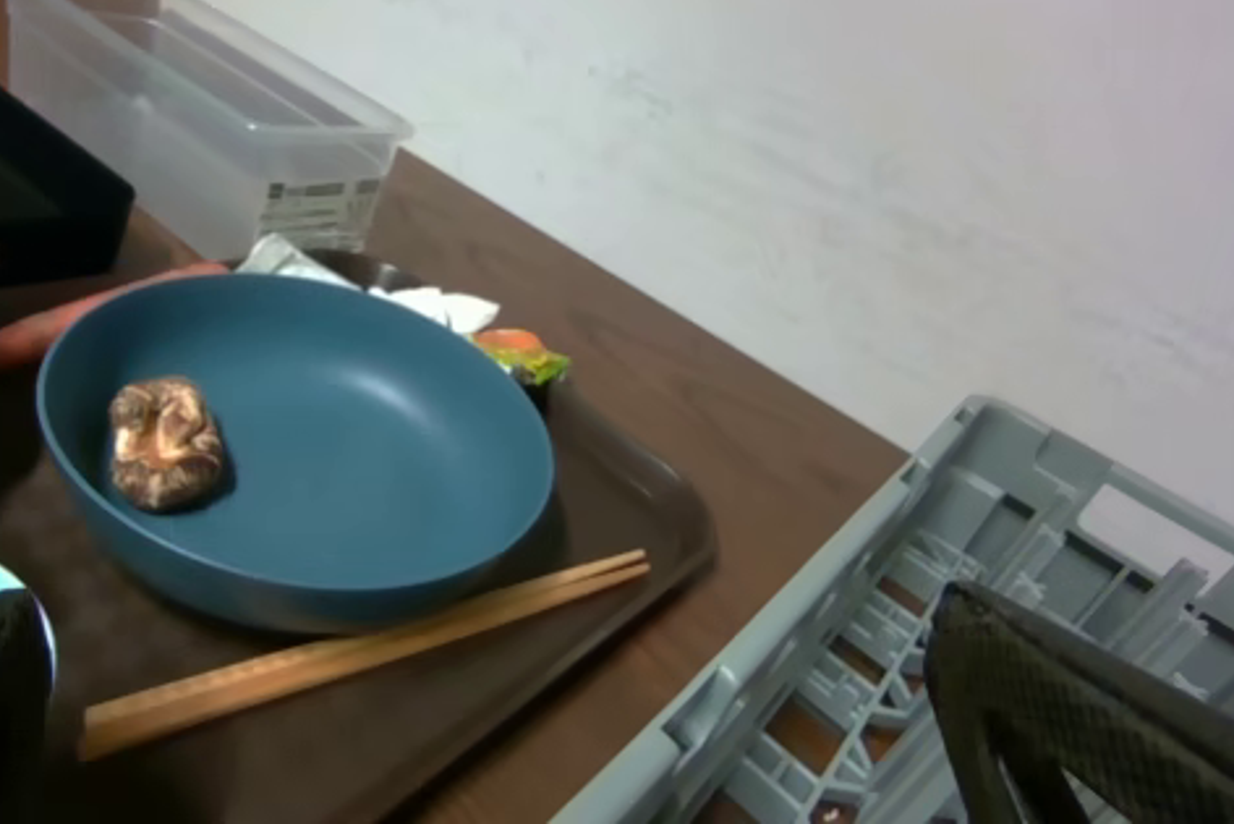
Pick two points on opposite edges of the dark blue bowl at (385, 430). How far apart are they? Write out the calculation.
Physical span: about 18.8 cm
Edges: (36, 404), (544, 506)
Apparent span = sqrt((544 - 36)^2 + (506 - 404)^2) = 518 px
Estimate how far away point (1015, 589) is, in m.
0.423
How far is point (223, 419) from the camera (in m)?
0.381
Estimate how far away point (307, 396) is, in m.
0.411
